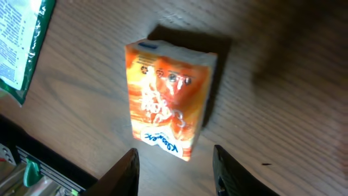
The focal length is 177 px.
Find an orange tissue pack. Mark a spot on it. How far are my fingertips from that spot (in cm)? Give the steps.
Where the fingertips would meet: pixel (172, 162), depth ~ 9.5 cm
Orange tissue pack: pixel (166, 106), depth ~ 10.1 cm
Forward = object depth - fingertip depth = 10.1 - 9.5 = 0.6 cm
Right of the fingertips ~ -0.3 cm
Down from the fingertips ~ -3.0 cm
Straight-line distance = sqrt(forward**2 + right**2 + down**2) = sqrt(0.6**2 + (-0.3)**2 + (-3.0)**2) = 3.1 cm
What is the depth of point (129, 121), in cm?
17.4
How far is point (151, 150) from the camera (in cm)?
18.8
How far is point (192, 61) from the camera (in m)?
0.09
